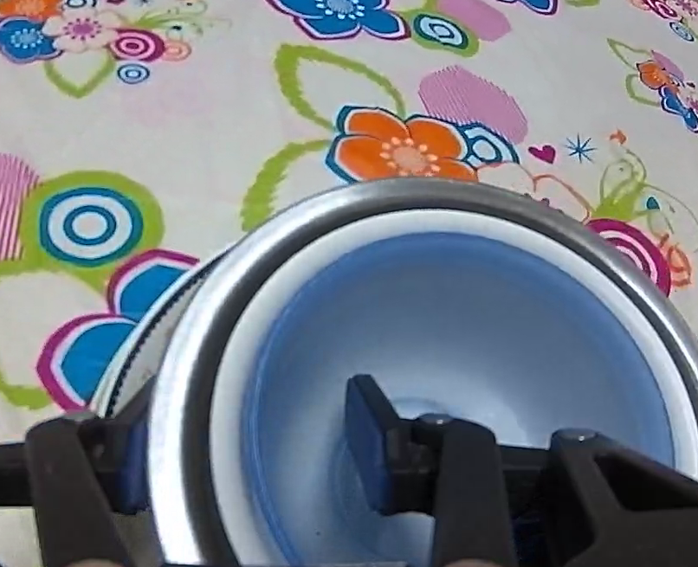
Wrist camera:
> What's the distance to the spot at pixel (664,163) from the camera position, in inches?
~14 inches
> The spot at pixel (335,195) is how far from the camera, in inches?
~6 inches
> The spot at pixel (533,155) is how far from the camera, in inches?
~13 inches
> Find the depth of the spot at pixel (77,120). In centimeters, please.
~26 centimeters
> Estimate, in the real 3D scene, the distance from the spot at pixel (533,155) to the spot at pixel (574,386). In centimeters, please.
~19 centimeters
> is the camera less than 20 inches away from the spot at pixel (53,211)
yes
